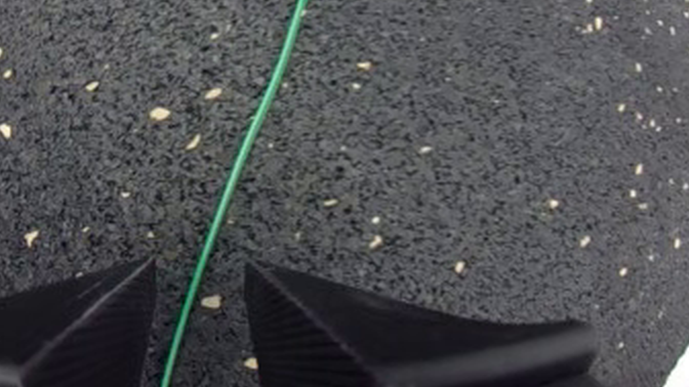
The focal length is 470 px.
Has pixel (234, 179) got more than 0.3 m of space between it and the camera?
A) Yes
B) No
B
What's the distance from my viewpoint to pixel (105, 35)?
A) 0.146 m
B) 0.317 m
A
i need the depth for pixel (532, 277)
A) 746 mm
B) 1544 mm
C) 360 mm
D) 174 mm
D
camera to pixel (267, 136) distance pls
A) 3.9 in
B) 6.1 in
B
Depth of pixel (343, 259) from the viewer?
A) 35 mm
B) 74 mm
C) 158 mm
C
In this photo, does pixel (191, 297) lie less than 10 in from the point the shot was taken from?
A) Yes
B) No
A
